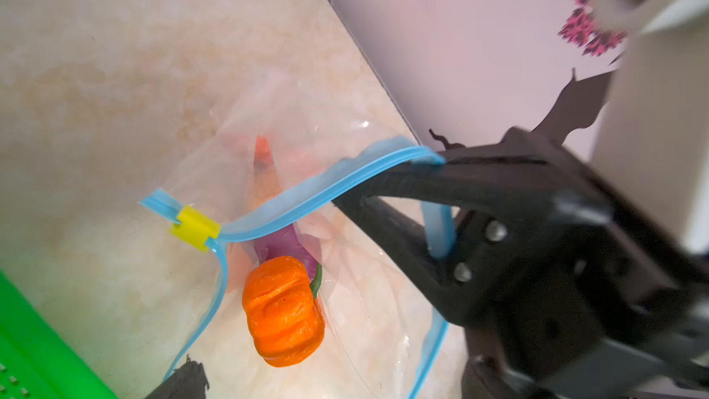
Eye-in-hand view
the pumpkin at pixel 286,321 distance from the green basket at pixel 16,391: 8.3 inches.
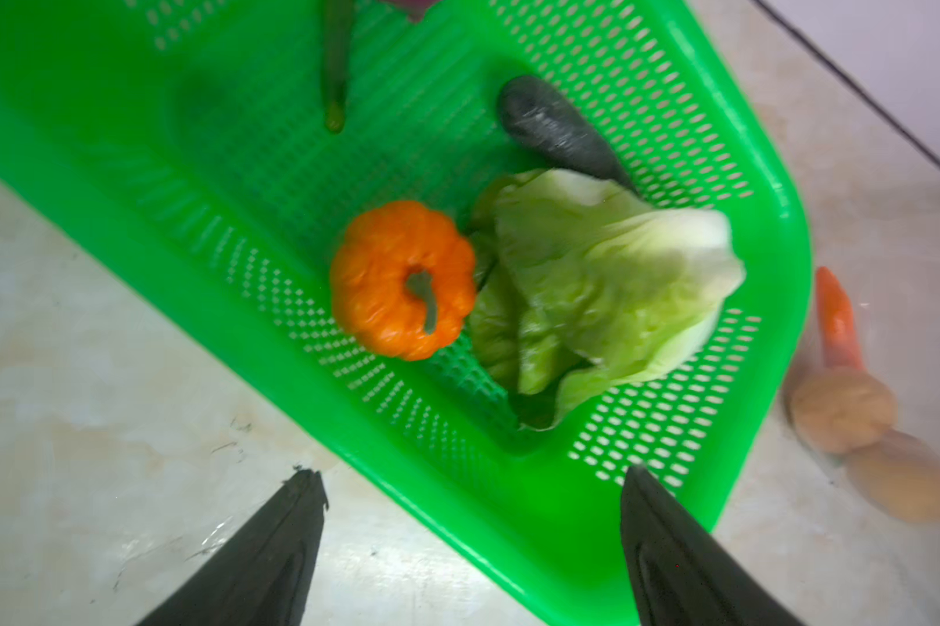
the pumpkin at pixel 405,262 distance from the green basket at pixel 207,144: 4.9 inches.
